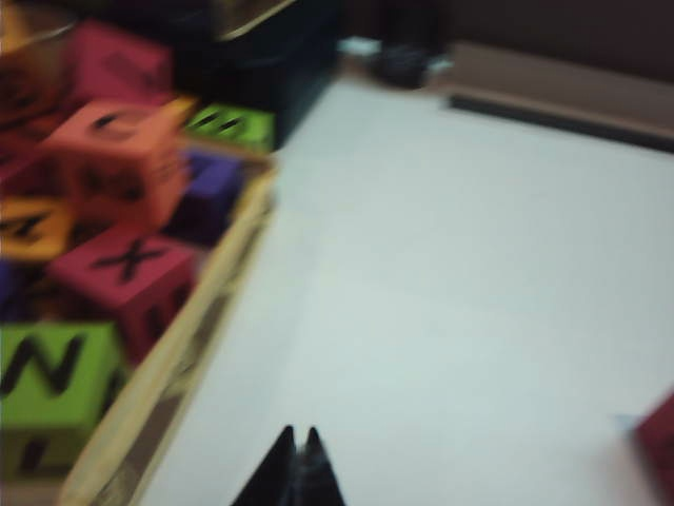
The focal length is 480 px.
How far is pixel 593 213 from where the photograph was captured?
0.460 metres

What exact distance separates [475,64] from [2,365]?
63.1 centimetres

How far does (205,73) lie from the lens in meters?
0.399

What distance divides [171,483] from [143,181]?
0.490 feet

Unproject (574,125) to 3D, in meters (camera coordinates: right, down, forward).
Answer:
(0.292, -0.164, 0.614)

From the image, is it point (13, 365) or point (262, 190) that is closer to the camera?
point (13, 365)

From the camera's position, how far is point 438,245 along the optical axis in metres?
0.387

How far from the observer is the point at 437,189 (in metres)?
0.451

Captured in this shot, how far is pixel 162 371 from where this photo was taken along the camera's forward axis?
0.209m

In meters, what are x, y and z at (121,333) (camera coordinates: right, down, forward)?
(-0.112, 0.040, 0.240)

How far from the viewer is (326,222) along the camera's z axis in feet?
1.271

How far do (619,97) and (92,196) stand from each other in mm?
661

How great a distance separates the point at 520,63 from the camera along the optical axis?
64.1 centimetres

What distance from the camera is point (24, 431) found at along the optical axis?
0.595 ft

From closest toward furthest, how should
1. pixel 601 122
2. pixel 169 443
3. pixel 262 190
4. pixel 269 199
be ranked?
pixel 169 443 < pixel 262 190 < pixel 269 199 < pixel 601 122

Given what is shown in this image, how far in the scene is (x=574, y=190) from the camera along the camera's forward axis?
1.599 feet

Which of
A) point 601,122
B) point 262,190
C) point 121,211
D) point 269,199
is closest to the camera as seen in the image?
point 121,211

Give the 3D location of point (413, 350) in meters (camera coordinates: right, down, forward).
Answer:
(0.042, 0.060, 0.301)

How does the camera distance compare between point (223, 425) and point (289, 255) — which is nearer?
point (223, 425)

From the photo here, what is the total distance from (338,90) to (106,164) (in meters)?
0.396

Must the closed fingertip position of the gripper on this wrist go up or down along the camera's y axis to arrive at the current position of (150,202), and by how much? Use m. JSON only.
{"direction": "up", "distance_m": 0.066}

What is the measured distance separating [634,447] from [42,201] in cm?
37.2

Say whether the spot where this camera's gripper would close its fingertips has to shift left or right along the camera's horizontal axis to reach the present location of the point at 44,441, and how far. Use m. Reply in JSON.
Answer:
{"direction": "left", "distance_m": 0.108}

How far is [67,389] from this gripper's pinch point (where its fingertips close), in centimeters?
14.0

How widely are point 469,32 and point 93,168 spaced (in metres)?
0.562

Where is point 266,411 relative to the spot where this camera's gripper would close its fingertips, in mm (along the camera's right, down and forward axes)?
(-33, 46, 160)

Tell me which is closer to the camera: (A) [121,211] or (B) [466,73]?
(A) [121,211]
